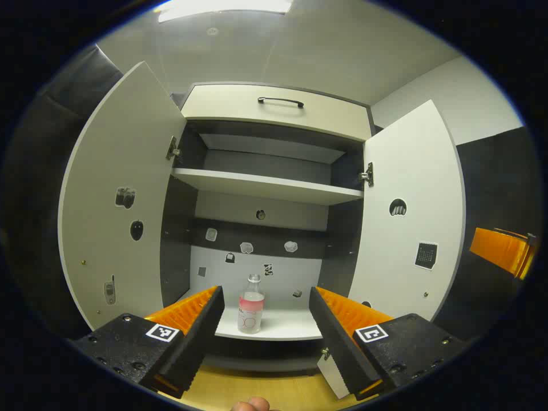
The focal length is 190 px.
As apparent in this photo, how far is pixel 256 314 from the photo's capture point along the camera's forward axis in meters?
0.347

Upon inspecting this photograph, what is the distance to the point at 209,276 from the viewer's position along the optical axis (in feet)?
1.905

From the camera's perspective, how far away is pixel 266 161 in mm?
635

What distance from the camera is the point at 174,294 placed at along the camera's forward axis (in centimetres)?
43.5

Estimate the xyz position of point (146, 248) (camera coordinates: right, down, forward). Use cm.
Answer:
(-24.2, 9.2, 27.7)

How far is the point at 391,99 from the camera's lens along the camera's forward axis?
1.238 metres

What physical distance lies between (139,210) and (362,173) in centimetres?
46.9

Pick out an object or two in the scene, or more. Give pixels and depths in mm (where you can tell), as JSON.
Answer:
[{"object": "black handle", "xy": [299, 104], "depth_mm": 381}, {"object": "small clear bottle", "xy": [250, 305]}]

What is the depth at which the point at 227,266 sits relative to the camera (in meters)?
0.589

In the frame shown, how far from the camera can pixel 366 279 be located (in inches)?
12.16

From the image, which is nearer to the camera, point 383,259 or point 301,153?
point 383,259

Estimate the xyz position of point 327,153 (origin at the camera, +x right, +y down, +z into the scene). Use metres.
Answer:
(0.171, -0.187, 0.538)

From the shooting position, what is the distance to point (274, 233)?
1.999 ft

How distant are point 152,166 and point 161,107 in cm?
13.1

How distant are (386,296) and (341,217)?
1.044 ft

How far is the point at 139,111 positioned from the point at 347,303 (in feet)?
1.213

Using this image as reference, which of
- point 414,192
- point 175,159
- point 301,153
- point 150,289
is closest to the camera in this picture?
point 414,192

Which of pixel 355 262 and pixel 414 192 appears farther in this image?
pixel 355 262
